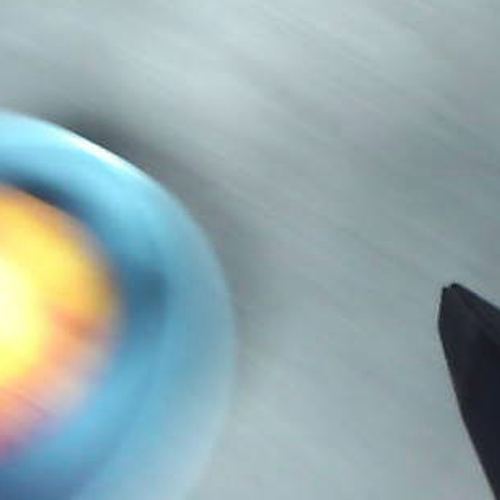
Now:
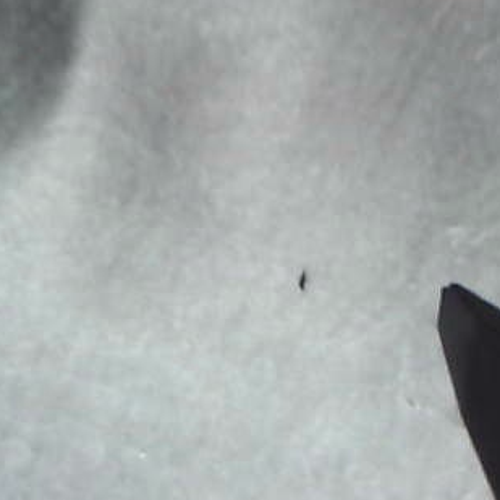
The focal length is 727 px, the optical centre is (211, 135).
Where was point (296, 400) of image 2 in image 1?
out of view
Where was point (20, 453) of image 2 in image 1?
out of view
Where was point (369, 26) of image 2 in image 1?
out of view
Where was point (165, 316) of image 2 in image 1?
out of view
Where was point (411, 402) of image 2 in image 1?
out of view
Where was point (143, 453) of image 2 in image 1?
out of view
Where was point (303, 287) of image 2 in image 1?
out of view
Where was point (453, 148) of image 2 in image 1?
out of view
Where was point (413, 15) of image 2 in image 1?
out of view
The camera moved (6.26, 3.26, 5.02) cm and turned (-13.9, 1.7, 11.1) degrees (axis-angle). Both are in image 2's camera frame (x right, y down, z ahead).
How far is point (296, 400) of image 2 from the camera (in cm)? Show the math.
Match in image 1: out of view, so can't triangulate
Estimated depth ~ 21.6 cm
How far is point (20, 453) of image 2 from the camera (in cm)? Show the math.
Match in image 1: out of view, so can't triangulate
Estimated depth ~ 20.7 cm
